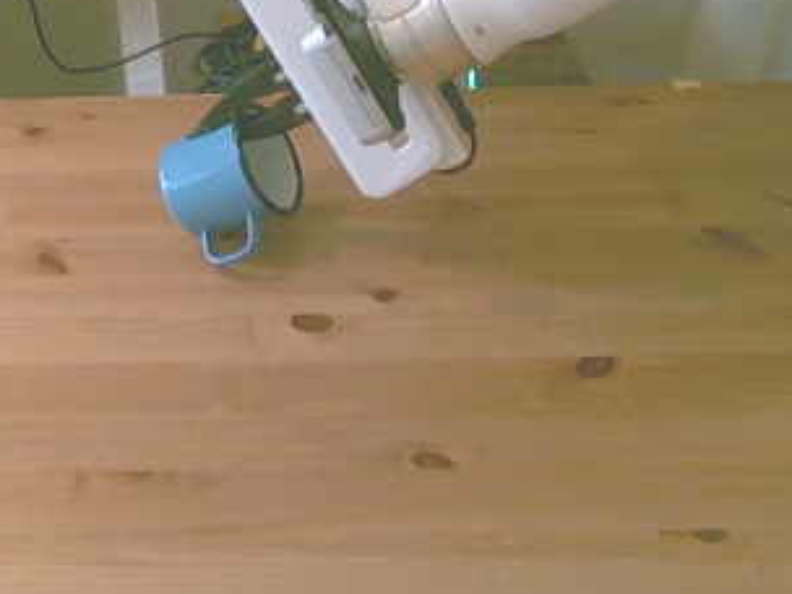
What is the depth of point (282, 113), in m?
0.730
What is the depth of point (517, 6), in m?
0.622
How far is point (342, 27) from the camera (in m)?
0.685
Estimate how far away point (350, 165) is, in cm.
72.8
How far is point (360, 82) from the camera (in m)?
0.700
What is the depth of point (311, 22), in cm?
68.6
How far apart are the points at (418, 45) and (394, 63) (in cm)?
2.0
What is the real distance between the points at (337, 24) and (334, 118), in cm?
6.8
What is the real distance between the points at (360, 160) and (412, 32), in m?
0.115
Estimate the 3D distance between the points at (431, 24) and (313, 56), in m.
0.091
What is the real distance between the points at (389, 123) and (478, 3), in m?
0.114
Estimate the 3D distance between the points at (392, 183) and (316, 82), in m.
0.091
